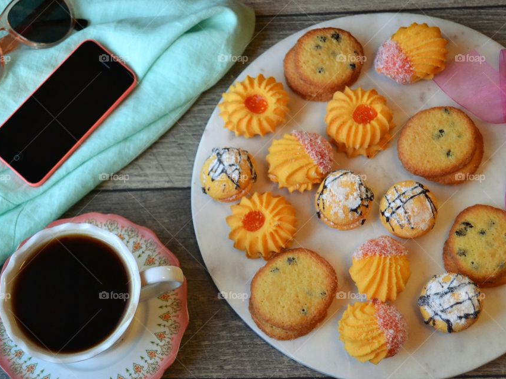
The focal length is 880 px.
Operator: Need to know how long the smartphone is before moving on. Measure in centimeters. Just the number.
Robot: 12.5
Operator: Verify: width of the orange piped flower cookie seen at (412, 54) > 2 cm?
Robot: yep
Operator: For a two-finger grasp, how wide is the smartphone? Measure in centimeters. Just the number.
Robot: 5.6
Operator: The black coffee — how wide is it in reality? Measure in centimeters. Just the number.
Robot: 8.7
